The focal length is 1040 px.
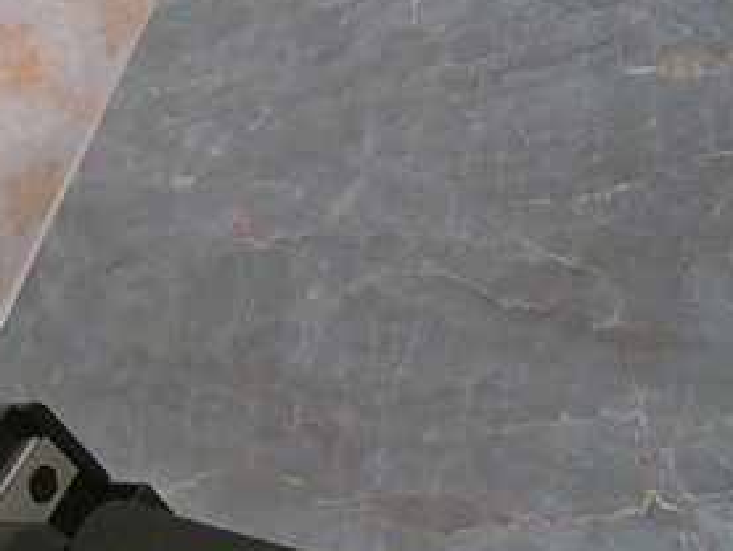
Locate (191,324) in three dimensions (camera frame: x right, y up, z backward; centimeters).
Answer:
(-8.9, -2.6, -52.8)

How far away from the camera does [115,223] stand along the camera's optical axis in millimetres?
607

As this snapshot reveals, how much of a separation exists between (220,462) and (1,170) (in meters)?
0.336

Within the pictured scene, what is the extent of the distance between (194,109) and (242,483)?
0.232 m

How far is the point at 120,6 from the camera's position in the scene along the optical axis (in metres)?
0.735

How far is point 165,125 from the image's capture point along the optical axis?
60.8cm

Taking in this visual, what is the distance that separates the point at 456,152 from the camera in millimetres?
453

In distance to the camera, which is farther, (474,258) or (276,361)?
(276,361)

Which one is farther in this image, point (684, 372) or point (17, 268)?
point (17, 268)

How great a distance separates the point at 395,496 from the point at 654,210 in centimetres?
14.8

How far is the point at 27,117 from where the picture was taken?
2.347ft

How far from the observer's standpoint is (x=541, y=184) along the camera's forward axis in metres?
0.416

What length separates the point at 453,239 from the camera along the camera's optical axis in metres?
0.436

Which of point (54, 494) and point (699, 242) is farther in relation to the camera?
point (699, 242)

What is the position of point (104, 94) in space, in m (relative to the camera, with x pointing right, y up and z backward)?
(-0.187, 0.128, -0.748)

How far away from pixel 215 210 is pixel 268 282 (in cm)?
6.9

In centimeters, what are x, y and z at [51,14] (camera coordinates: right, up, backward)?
(-21.1, 17.3, -70.7)

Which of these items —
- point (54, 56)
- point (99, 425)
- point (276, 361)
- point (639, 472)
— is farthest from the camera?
point (54, 56)

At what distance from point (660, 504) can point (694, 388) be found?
0.041m

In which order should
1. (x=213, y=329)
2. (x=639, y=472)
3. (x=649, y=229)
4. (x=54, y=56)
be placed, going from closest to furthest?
(x=639, y=472) < (x=649, y=229) < (x=213, y=329) < (x=54, y=56)

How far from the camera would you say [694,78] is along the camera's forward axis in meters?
0.388

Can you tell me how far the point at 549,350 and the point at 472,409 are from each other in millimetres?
38

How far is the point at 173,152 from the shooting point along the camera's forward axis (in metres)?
0.592
